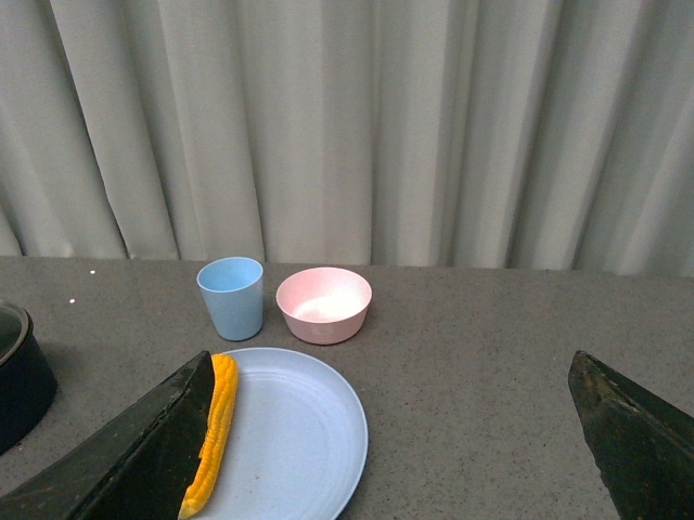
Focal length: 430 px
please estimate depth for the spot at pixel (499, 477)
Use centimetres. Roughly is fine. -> 37 centimetres.
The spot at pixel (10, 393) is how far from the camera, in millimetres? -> 390 millimetres.
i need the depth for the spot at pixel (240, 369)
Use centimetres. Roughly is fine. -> 47 centimetres.
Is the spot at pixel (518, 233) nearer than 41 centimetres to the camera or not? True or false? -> False.
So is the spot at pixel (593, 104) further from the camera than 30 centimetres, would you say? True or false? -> True.
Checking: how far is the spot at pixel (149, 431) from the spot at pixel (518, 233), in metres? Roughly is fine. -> 0.69 metres.
